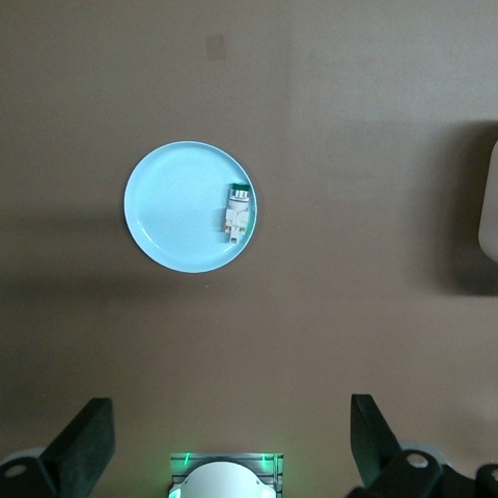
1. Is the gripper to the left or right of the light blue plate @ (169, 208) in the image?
Right
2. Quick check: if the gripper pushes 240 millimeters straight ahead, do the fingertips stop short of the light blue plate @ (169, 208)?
Yes
